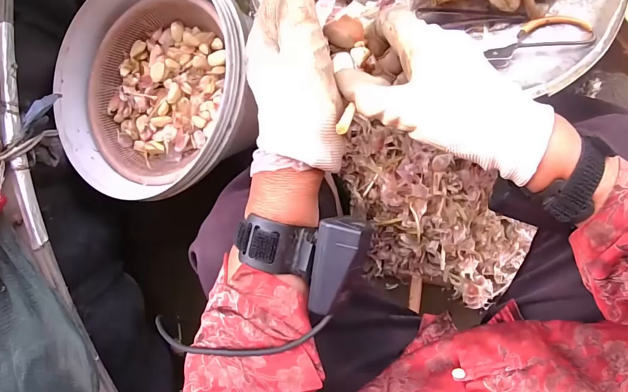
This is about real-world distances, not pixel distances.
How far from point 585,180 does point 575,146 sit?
2.1cm

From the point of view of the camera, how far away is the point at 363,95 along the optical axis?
0.228 meters

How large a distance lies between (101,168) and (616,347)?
2.059 feet

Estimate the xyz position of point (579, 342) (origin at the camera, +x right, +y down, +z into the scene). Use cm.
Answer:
(19.5, 11.1, 21.5)

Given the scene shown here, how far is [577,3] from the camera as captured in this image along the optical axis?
276 millimetres

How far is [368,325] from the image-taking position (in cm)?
38.2

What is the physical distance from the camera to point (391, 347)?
0.380 m

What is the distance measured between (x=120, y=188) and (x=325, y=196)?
358 millimetres

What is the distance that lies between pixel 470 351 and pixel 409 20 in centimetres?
24.7

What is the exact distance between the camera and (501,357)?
23.9 centimetres

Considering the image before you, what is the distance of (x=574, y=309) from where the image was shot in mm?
302

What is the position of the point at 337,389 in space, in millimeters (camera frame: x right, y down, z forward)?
(18, 204, 363)

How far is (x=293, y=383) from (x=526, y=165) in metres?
0.227

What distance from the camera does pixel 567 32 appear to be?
0.931 feet

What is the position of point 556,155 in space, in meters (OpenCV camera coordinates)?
(0.137, -0.026, 0.182)

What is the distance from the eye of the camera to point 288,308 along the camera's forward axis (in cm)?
26.8

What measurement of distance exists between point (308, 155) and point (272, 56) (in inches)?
2.71

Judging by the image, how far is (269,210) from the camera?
0.256m
